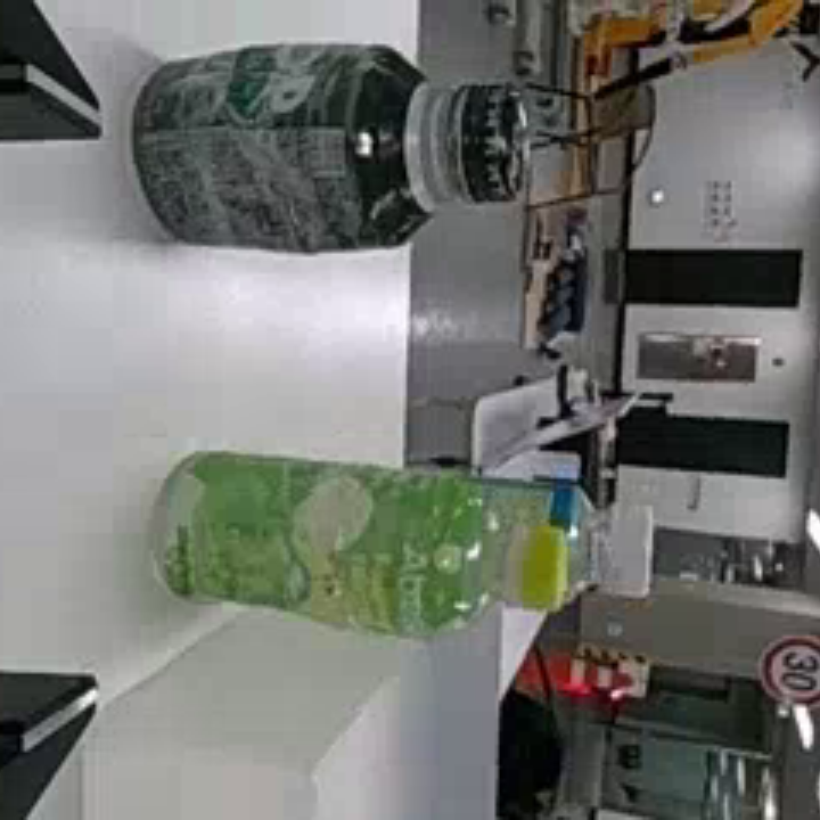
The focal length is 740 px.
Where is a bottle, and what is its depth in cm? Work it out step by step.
Location: (305, 152)
Endpoints: (134, 148), (527, 148)
Size in pixels = 527 - 134 = 393 px
Actual size ≈ 13.5 cm
Distance from the camera = focal length * actual size / size in pixels = 740 * 13.5 / 393 = 25.4 cm
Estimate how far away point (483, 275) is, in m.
4.05
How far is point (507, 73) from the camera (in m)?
4.02
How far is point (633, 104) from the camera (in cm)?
433.0
